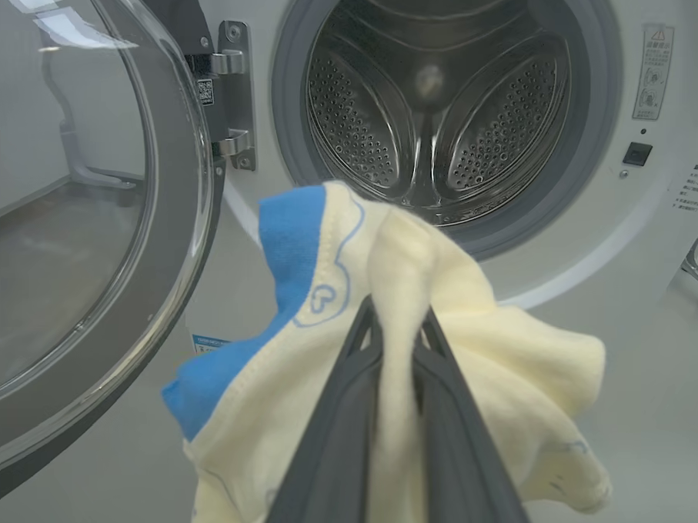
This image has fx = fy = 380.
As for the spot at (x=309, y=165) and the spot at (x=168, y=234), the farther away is the spot at (x=309, y=165).
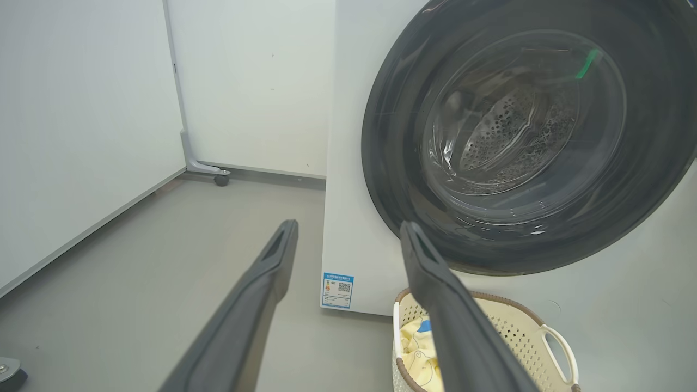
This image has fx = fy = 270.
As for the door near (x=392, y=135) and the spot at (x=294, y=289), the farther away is the spot at (x=294, y=289).
